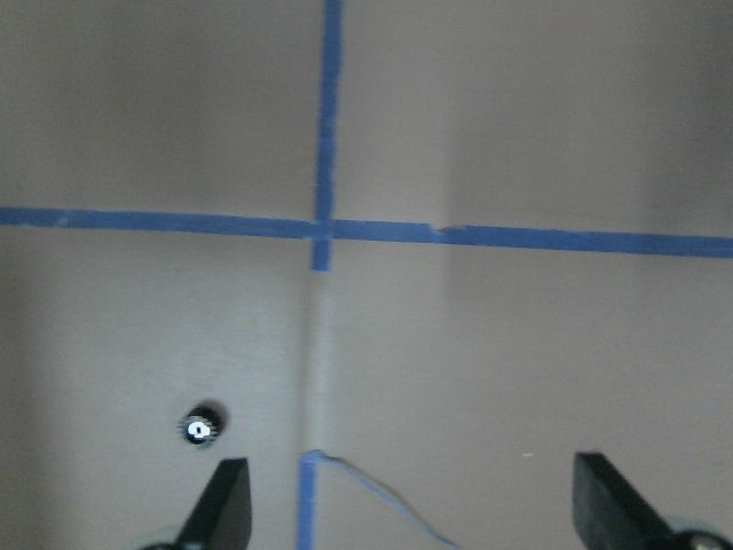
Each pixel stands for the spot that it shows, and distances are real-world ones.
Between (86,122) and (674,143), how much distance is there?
0.29m

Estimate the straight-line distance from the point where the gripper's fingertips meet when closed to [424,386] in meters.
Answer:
0.12

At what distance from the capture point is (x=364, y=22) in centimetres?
25.1

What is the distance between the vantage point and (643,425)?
27.8 cm

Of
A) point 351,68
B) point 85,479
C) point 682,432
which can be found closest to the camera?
point 351,68

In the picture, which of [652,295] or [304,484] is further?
[304,484]

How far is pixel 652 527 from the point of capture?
0.11 meters

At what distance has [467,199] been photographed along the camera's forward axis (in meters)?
0.26

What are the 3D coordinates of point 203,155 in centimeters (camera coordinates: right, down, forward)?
(-8.4, -6.1, 26.9)

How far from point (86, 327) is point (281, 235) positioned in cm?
12.2

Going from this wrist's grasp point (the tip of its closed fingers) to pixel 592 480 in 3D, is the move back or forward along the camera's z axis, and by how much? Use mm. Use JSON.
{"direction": "back", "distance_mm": 28}

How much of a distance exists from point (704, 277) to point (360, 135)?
18.3 cm

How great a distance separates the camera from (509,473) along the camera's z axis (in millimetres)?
289

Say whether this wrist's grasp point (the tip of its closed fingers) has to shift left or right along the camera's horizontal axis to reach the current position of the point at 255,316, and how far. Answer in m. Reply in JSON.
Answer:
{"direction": "left", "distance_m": 0.072}

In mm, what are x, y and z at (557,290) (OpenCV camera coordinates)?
(95, 8, 268)

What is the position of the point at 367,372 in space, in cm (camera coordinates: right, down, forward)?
(-0.1, 5.2, 28.5)

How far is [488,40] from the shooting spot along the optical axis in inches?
9.76

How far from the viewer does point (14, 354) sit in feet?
0.98

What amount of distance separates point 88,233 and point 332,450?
0.578 ft

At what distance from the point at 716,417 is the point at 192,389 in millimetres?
278

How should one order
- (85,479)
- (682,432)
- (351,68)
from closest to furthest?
(351,68) → (682,432) → (85,479)

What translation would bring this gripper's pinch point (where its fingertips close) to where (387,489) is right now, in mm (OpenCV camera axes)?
(-1, 62, 137)

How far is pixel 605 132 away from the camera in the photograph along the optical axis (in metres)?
0.25

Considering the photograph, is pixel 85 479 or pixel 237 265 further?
pixel 85 479

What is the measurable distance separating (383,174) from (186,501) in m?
0.22

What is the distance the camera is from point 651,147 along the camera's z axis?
0.823 ft

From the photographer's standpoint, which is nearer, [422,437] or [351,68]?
[351,68]
